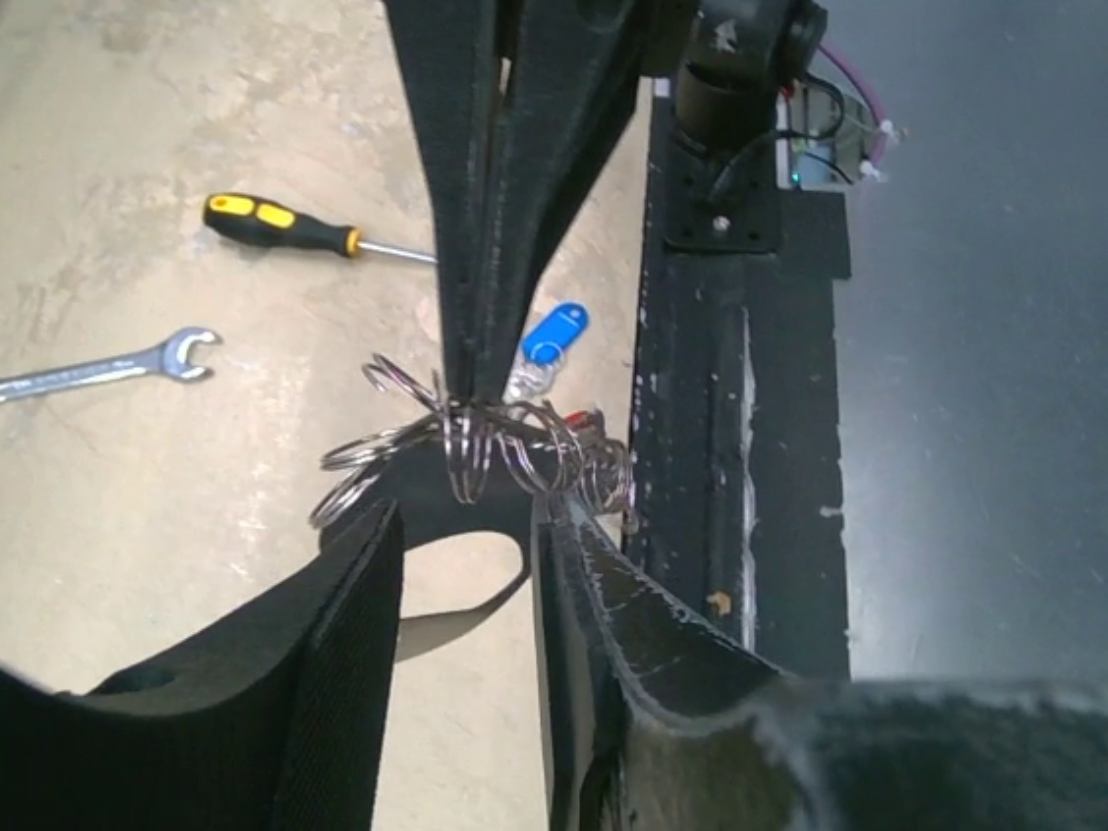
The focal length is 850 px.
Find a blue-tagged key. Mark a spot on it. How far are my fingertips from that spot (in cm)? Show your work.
Where the fingertips would meet: pixel (478, 506), depth ≈ 14.8 cm
Blue-tagged key: pixel (554, 334), depth ≈ 49.9 cm
Ahead = object depth − fingertip depth = 49.9 − 14.8 = 35.1 cm
Right of the fingertips ≈ 2.6 cm
Down from the fingertips ≈ -4.3 cm
Straight-line distance = √(ahead² + right² + down²) = √(35.1² + 2.6² + (-4.3)²) = 35.5 cm
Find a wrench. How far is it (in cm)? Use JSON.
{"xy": [160, 360], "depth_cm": 50.4}
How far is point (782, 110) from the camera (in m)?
0.556
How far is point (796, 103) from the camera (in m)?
0.558
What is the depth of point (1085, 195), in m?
0.521
